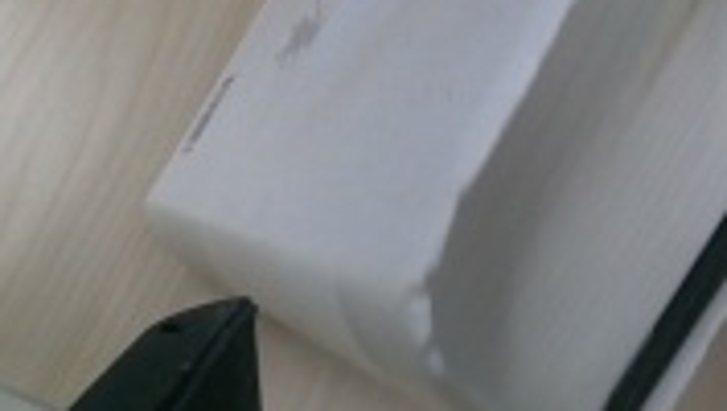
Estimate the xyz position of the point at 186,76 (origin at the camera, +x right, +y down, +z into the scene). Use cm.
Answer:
(-6.4, -4.7, 34.7)

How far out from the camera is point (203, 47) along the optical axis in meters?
0.351

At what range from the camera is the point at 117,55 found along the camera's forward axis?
1.182ft

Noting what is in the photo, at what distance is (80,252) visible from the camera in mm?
324

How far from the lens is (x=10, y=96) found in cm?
36.6

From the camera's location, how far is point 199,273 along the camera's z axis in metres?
0.306

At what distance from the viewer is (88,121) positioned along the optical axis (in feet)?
1.147

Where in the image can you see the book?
(515, 117)

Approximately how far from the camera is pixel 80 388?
30.0 centimetres

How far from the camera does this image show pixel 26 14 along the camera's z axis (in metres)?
0.384

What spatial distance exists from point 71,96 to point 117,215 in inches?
2.32

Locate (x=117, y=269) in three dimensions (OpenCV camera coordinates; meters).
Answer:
(-0.083, 0.023, 0.317)
